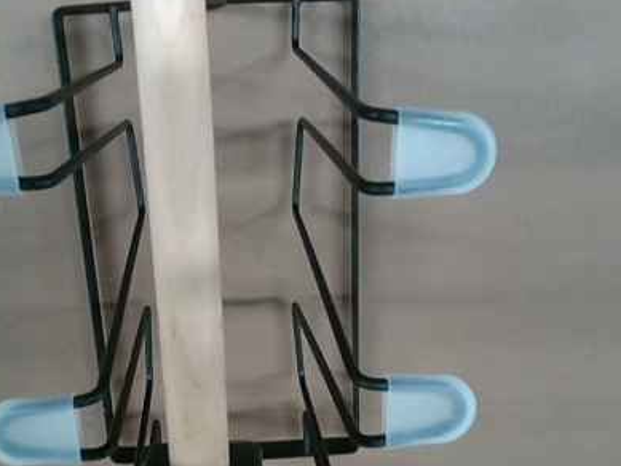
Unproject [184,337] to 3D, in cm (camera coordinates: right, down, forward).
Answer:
(-2.7, 2.2, 12.9)

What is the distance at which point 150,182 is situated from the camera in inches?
4.87

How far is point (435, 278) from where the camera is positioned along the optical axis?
0.316 meters

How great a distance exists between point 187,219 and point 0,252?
0.684 ft

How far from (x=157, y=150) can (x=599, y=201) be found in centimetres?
25.7

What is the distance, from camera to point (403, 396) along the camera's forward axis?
0.521ft

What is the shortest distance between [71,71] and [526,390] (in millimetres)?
280

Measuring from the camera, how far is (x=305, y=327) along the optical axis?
314mm

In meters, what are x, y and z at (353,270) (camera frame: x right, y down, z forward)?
(0.020, 0.019, 0.309)

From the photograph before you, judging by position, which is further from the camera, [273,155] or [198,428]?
[273,155]

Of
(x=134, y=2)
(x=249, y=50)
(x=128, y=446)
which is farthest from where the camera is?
(x=128, y=446)

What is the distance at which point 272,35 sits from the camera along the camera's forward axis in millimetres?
276

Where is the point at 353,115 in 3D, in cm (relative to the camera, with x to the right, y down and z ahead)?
(1.9, -5.4, 28.8)

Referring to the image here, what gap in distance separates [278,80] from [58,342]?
17.1cm

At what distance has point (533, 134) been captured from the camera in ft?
0.989

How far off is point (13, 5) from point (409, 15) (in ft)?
0.571

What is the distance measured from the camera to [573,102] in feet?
0.982

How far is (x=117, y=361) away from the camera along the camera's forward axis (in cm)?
31.0

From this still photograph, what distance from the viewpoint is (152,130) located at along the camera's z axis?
119mm

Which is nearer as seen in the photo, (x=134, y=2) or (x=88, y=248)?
(x=134, y=2)

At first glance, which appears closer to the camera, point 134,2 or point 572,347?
point 134,2

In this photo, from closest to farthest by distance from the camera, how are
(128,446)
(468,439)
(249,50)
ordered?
1. (249,50)
2. (128,446)
3. (468,439)

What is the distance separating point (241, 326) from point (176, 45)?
0.705ft
